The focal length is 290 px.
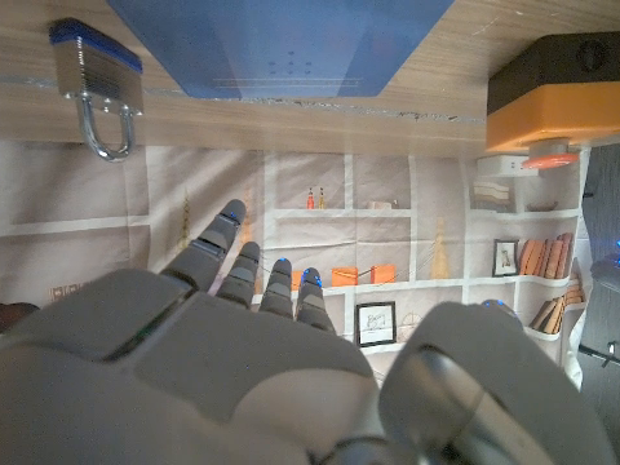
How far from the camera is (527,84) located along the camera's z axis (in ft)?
0.751

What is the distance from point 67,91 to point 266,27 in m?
0.138

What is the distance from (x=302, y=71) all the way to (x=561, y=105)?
19.3cm

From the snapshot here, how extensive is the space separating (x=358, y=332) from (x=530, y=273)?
532 millimetres

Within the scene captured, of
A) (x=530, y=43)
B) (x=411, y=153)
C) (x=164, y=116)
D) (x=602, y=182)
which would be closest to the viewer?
(x=530, y=43)

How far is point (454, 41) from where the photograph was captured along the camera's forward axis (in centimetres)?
22.0

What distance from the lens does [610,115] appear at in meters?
0.212

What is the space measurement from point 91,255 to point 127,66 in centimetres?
42.6

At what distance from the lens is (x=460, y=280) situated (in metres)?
0.733

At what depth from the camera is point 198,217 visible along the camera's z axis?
556mm

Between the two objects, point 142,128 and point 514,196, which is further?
point 514,196

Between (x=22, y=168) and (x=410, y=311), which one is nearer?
(x=22, y=168)

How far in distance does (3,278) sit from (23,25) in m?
0.482

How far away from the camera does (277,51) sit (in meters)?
0.180

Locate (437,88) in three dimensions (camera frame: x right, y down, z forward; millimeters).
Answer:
(135, -140, 306)

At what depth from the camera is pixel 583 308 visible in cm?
77.6

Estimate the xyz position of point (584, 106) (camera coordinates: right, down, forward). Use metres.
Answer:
(0.204, -0.086, 0.213)

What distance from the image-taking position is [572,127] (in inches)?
8.47

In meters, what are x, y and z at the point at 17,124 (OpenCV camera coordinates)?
(-0.383, -0.130, 0.392)

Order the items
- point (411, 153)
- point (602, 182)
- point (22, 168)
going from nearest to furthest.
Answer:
point (22, 168), point (411, 153), point (602, 182)

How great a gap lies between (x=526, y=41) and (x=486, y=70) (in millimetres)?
45

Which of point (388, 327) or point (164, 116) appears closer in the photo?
point (164, 116)

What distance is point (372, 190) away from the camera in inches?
25.96
